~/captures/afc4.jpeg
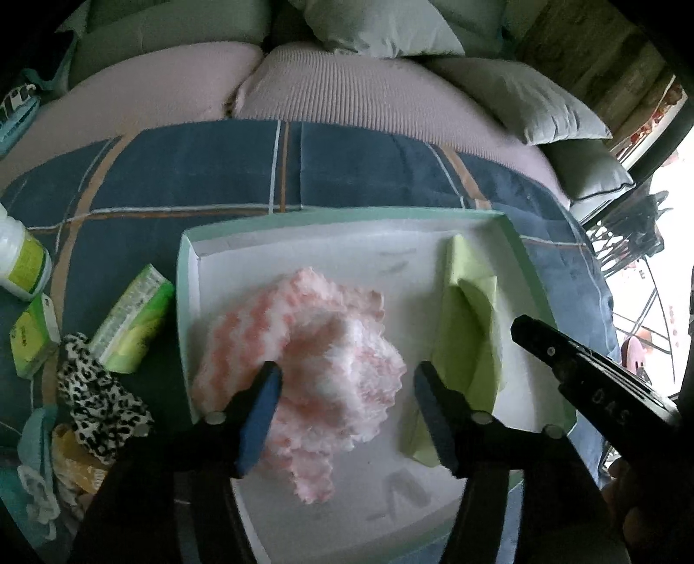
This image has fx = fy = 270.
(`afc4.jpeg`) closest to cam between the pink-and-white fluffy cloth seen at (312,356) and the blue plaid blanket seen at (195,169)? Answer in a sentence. The nearer one is the pink-and-white fluffy cloth.
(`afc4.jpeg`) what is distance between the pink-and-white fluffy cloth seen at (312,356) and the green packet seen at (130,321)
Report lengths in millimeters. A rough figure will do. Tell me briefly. Approximately 101 mm.
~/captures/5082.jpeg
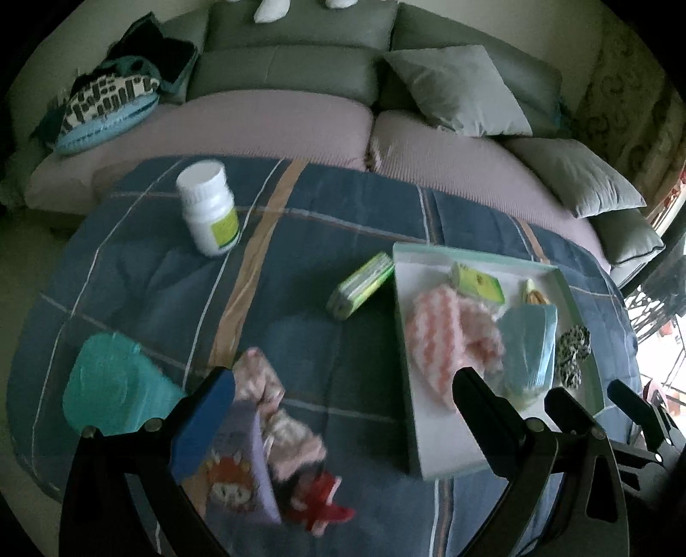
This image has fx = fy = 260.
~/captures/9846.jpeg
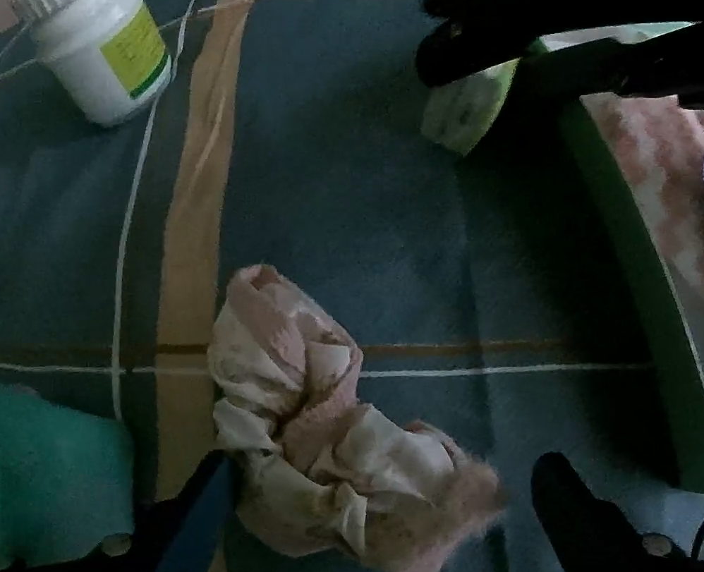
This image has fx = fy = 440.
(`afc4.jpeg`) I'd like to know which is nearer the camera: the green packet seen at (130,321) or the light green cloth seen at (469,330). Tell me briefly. The green packet, by the look of it.
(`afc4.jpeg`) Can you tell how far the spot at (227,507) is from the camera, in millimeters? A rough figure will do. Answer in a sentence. That's 44 mm.
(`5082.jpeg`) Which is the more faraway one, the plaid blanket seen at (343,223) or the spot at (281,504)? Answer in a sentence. The plaid blanket seen at (343,223) lies farther out.
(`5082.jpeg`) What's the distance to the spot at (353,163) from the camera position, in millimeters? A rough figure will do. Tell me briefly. Roughly 468 mm from the viewpoint.
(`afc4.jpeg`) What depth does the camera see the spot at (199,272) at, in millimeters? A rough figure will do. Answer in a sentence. Its depth is about 165 mm.
